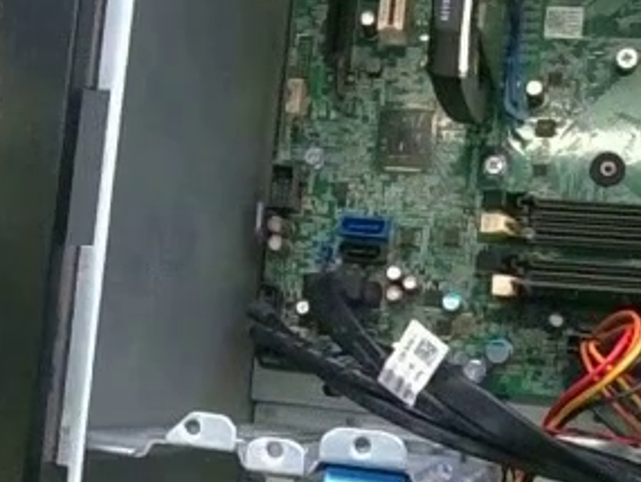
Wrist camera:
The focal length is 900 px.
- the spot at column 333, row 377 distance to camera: 0.264 m.
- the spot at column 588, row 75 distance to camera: 0.315 m.
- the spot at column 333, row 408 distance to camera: 0.330 m.
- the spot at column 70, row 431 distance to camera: 0.179 m.
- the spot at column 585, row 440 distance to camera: 0.239 m.
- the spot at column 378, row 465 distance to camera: 0.171 m.
